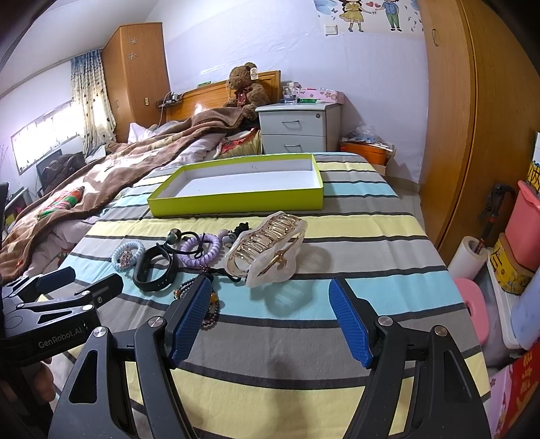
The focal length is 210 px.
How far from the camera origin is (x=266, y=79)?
1.245 metres

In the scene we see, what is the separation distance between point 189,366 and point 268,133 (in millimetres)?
1169

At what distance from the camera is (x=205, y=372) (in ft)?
0.404

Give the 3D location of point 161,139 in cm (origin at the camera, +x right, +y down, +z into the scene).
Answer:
(-70.4, -57.5, 115.7)

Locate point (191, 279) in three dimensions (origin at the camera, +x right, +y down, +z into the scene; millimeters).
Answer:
(-74, 51, 187)

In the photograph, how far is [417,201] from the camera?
1.128 m

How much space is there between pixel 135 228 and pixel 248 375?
11.19 inches

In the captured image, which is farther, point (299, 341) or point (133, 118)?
point (133, 118)

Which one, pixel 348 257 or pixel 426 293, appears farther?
pixel 348 257

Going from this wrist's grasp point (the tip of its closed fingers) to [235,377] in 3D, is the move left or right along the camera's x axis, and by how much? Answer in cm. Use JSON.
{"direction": "left", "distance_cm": 2.5}

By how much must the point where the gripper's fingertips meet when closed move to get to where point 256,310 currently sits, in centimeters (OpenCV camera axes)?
(-1.2, 3.5, 3.9)

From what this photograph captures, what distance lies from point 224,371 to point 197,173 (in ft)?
1.264

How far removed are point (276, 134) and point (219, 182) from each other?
831 millimetres

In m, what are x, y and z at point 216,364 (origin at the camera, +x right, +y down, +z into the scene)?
(-0.039, 0.104, 0.129)

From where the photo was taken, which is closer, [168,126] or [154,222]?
[154,222]

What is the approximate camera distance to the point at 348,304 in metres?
0.087

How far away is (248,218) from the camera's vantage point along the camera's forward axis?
0.280 meters

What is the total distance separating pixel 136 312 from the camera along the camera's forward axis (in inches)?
6.57

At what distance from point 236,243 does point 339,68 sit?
1.481m

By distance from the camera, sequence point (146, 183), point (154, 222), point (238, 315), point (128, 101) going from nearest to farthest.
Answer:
point (238, 315), point (154, 222), point (146, 183), point (128, 101)

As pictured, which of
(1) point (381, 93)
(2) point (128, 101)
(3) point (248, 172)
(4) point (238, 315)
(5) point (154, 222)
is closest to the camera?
(4) point (238, 315)

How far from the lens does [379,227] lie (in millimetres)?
234

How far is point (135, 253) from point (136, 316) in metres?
0.111

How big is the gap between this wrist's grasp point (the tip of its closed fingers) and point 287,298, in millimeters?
55

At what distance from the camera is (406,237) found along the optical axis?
0.213 m

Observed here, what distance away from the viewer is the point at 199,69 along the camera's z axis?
1.530 m

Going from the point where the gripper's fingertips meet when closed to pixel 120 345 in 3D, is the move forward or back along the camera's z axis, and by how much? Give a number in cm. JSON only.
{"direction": "back", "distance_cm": 7.1}
